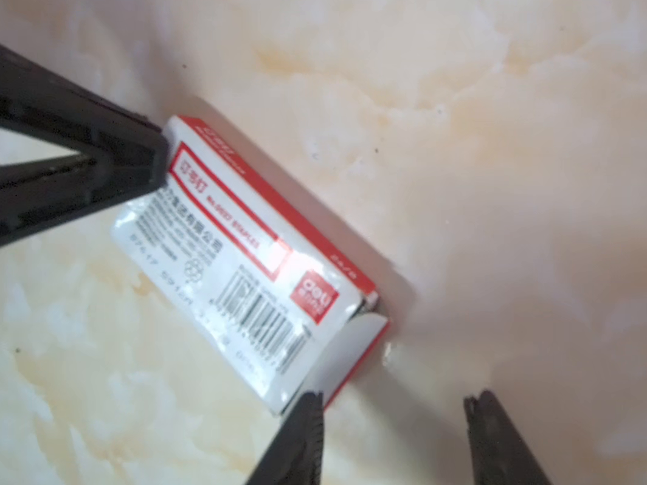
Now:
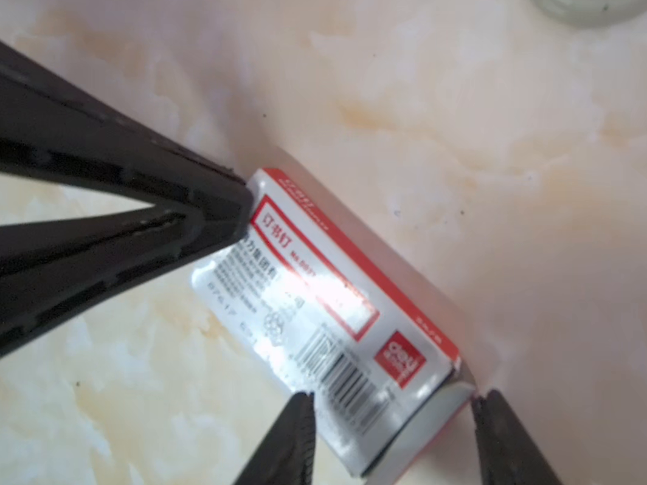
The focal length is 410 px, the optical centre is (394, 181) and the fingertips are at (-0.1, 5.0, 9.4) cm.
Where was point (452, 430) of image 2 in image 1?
[369, 360]
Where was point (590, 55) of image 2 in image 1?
out of view
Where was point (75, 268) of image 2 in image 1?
out of view
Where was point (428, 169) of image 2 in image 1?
[342, 110]
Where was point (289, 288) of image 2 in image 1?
[206, 233]
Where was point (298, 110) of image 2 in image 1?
[216, 59]
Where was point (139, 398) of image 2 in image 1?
[77, 360]
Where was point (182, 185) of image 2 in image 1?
[83, 125]
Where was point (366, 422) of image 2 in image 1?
[285, 361]
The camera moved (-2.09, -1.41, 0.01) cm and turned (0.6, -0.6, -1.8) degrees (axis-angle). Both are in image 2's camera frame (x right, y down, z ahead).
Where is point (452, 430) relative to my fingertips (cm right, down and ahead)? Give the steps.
In image 1: (369, 360)
Lens distortion: small
Without the rotation = (369, 360) rotated by (-0.6, 0.6, 1.8) degrees = (368, 364)
Disparity in x = 368 − 452 = -84 px
Pixels from centre = 368 − 394 = -26 px
Depth = (focal length × move right − pixels from centre × move ahead) ÷ disparity = (410 × (-2.09) − (-26) × 0.01) ÷ (-84) = (-856.9 − (-0.26)) ÷ (-84) = -856.64 ÷ (-84) = 10.2 cm
Right of the camera ≈ 1.4 cm
Down from the camera ≈ 5.8 cm
From the fingertips = (right, down, depth) − fingertips = (1.4, 5.8, 10.2) − (-0.1, 5.0, 9.4) = (1.5, 0.8, 0.8) cm
Between the fingers? maybe
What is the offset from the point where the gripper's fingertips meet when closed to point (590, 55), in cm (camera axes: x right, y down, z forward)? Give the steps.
In image 1: out of view, so can't triangulate
Estimated depth ≈ 9.7 cm
Right of the camera ≈ 4.7 cm
Down from the camera ≈ -2.8 cm
From the fingertips = (right, down, depth) − fingertips = (4.7, -2.8, 9.7) − (-0.1, 5.0, 9.4) = (4.8, -7.8, 0.3) cm
Between the fingers? no
